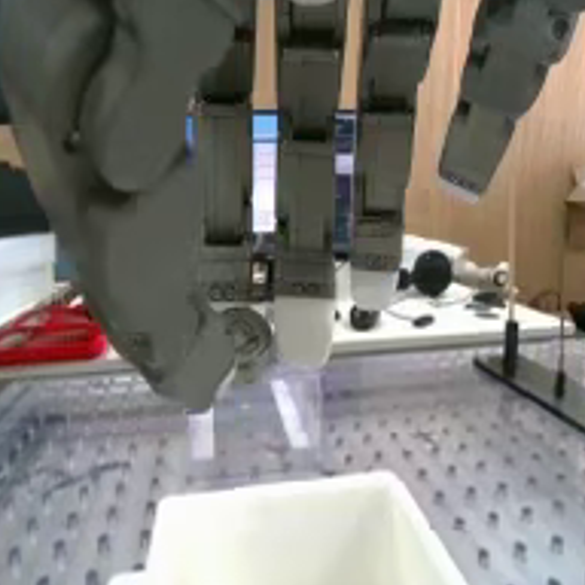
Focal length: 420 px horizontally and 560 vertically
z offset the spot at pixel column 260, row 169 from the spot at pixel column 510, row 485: 84.8 cm
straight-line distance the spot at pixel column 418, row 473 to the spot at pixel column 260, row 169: 92.8 cm
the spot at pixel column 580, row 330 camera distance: 258.0 cm
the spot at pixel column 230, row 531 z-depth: 18.3 cm
